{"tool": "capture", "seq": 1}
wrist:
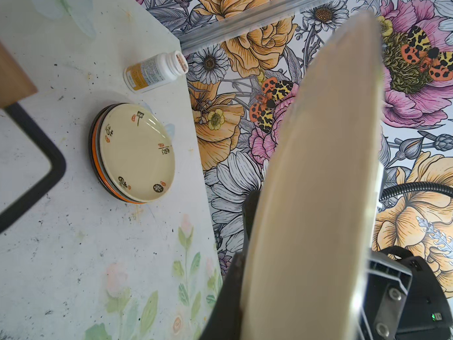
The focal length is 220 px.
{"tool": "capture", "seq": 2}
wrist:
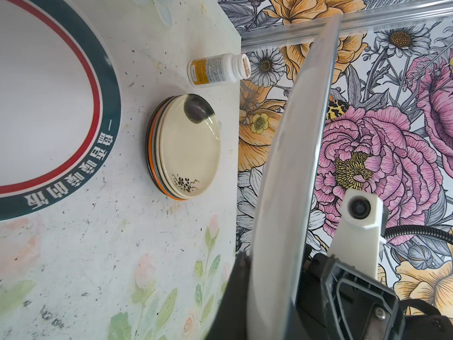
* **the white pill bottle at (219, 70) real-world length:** 11 cm
